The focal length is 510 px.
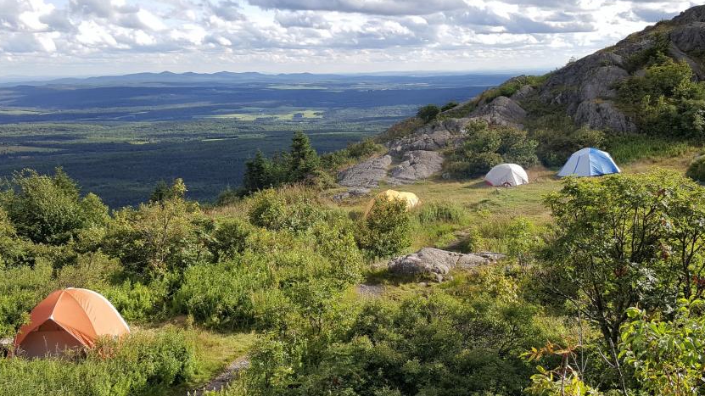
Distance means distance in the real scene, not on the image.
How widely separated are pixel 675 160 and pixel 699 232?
21044 mm

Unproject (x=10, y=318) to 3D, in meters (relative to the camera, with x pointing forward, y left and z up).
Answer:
(10.27, 6.64, -2.35)

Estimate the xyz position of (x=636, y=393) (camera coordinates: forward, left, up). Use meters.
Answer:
(4.92, -2.83, -1.94)

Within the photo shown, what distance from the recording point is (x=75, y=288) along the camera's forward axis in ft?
32.1

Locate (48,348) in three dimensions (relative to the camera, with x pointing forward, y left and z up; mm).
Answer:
(9033, 5205, -2598)

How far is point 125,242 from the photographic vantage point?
13114mm

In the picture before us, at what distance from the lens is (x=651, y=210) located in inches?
227

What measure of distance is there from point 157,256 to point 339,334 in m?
6.44

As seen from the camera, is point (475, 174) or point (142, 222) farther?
point (475, 174)

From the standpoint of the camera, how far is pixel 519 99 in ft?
111

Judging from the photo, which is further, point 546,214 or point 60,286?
point 546,214

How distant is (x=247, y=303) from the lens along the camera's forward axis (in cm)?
1095

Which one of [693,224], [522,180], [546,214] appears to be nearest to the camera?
[693,224]

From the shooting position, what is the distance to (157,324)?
1078 cm

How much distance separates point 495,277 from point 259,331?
15.4ft

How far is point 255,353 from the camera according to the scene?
784 centimetres

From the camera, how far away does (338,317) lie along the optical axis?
854cm

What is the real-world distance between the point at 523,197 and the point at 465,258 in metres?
8.30

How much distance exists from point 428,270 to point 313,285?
450cm

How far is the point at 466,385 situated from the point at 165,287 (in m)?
7.77

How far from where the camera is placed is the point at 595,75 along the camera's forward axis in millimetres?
30451

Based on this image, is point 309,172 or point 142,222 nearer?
point 142,222

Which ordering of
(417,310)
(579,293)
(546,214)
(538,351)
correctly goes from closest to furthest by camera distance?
(538,351) → (579,293) → (417,310) → (546,214)
